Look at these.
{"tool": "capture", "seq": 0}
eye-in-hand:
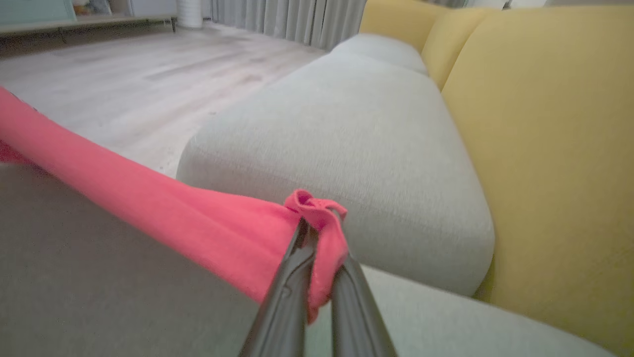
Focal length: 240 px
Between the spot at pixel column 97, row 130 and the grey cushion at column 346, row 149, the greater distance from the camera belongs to the spot at pixel column 97, row 130.
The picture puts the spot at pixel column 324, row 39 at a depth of 2922mm.
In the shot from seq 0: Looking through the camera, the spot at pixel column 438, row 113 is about 699mm away.
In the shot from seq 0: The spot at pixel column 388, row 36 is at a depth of 2128mm.
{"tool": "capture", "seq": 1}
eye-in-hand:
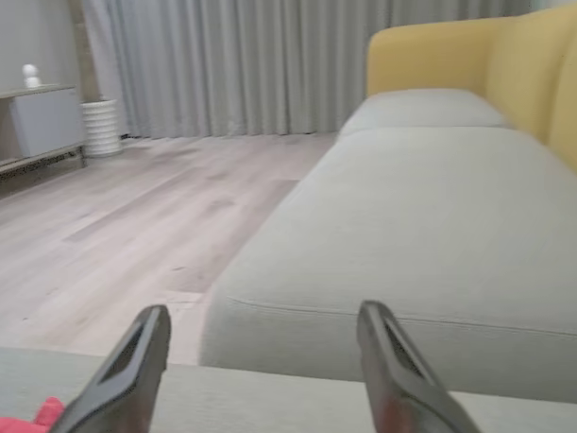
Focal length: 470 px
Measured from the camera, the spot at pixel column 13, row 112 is 2369mm away.
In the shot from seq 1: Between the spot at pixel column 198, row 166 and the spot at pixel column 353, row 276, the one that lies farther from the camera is the spot at pixel column 198, row 166.
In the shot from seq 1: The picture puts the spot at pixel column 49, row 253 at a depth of 1581mm.
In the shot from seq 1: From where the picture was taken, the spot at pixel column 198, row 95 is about 3699mm away.
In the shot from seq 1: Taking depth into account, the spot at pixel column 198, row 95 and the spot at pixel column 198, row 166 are 1153mm apart.
